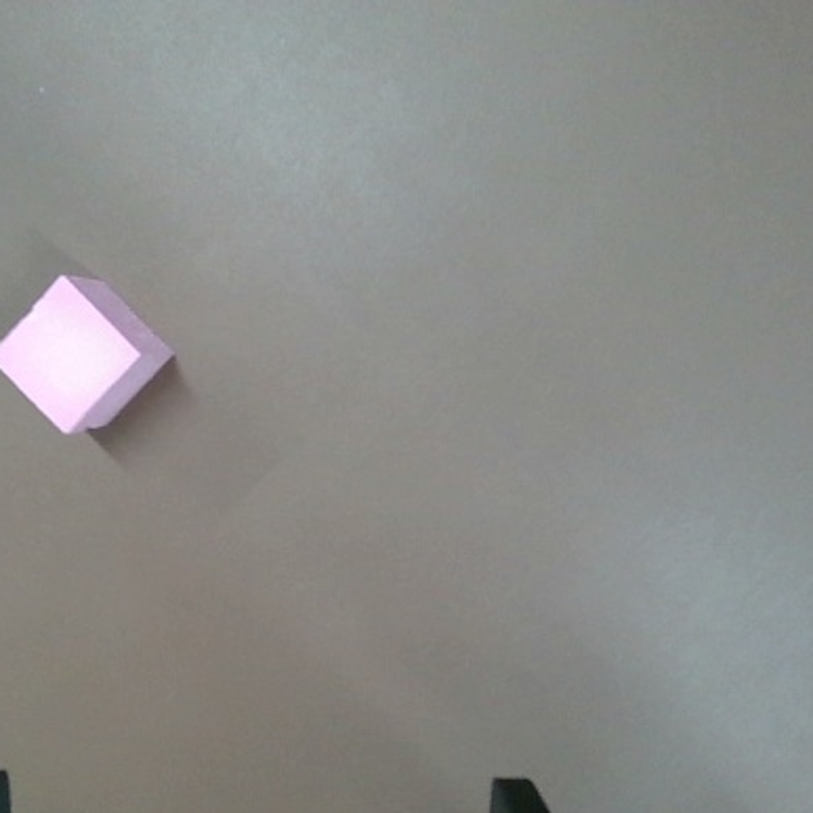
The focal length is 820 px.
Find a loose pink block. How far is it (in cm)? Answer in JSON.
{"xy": [80, 353], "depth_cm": 43.0}
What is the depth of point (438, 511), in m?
0.482
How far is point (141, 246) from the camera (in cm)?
47.4
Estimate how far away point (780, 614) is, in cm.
46.8
